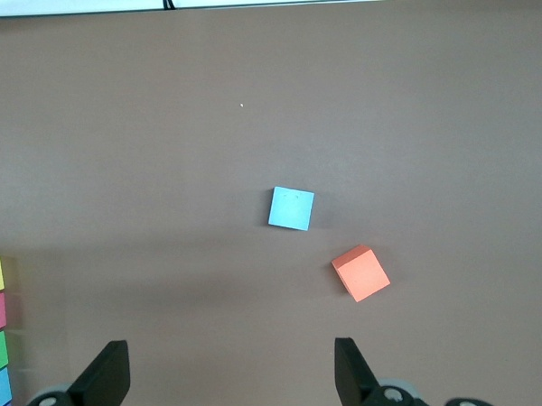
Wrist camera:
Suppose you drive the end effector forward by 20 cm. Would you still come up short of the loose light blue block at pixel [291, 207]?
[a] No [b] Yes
b
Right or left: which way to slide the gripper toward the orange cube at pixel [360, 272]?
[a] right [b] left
a
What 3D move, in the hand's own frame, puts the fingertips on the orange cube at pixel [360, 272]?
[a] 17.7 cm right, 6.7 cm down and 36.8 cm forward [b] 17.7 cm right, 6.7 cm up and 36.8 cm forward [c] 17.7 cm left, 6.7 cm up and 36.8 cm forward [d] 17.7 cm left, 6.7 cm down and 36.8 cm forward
a
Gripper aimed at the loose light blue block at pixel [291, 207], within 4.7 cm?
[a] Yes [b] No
b
